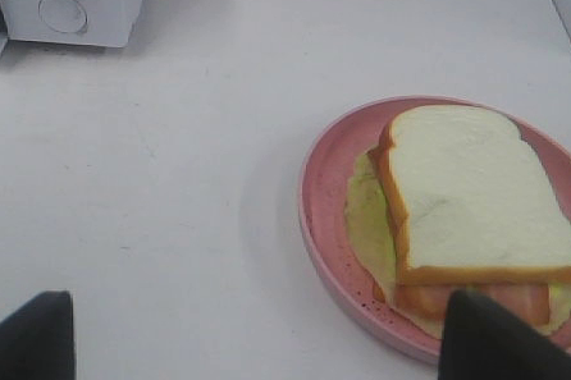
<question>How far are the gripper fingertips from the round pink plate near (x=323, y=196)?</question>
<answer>32.1 centimeters</answer>
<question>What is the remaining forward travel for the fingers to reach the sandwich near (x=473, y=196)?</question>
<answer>26.0 centimeters</answer>
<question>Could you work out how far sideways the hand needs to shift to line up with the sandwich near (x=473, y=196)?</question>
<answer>right 13.6 centimeters</answer>
